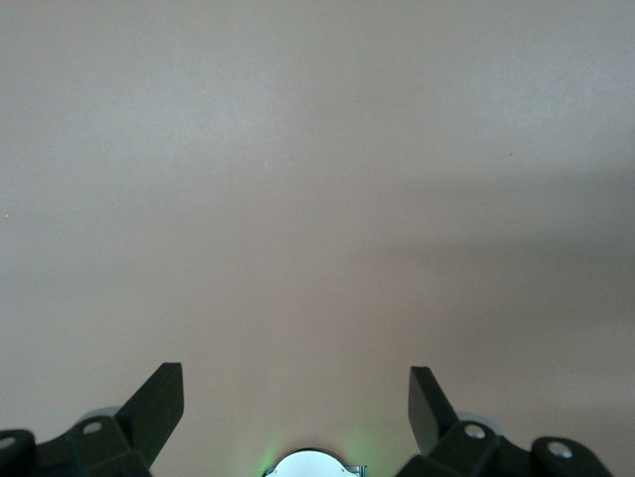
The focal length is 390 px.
What's the distance from my viewpoint to point column 32, row 86?
Its depth is about 22.5 inches.
Hey, which is nearer the camera, point column 607, row 435 or point column 160, row 96?
Point column 160, row 96.
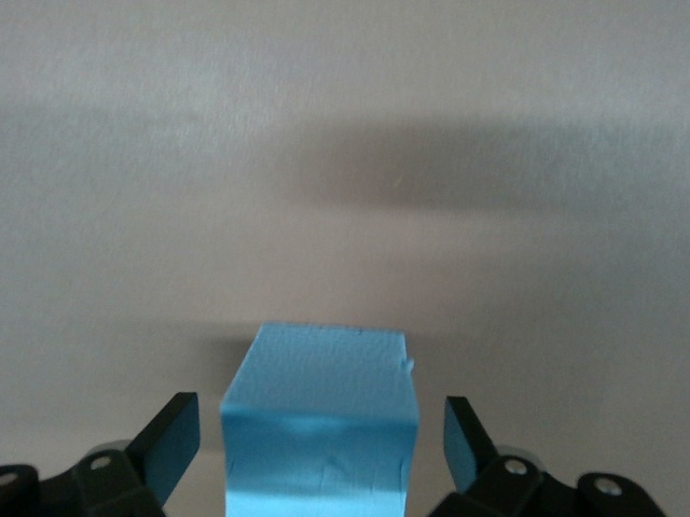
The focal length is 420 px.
What's the distance from my viewpoint to point column 98, row 250?
Its depth is about 6.6 inches.
